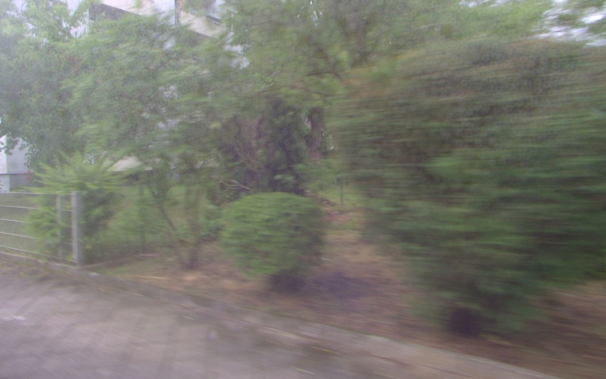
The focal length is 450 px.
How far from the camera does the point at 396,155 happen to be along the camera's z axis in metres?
2.85

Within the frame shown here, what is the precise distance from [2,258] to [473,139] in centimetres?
679

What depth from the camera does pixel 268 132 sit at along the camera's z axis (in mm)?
8374

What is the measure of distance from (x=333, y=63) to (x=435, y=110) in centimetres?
358

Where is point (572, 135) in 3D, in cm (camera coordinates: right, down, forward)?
(134, -26, 233)

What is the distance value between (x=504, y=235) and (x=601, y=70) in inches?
37.5

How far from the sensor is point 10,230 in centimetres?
681

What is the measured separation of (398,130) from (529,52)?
796 mm

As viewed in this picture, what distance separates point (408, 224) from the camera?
9.23 ft

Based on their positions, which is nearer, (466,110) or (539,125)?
(539,125)

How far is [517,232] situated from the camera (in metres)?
2.51

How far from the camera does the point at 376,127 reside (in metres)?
2.92

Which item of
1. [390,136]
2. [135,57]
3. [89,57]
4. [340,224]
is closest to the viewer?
[390,136]

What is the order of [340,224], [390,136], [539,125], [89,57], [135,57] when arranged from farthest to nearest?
[340,224]
[89,57]
[135,57]
[390,136]
[539,125]

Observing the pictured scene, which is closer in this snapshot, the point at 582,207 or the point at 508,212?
the point at 582,207

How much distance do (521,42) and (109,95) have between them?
375 centimetres

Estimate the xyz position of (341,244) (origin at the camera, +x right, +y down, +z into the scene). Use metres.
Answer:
(0.57, 0.79, 6.88)

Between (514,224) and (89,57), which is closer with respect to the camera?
(514,224)

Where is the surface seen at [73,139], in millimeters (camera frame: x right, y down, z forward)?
(-4572, -960, 8787)

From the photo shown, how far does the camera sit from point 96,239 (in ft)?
19.3

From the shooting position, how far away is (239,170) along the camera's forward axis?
8.02 meters

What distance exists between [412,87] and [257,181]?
6378 mm

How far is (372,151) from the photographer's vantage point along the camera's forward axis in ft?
9.36
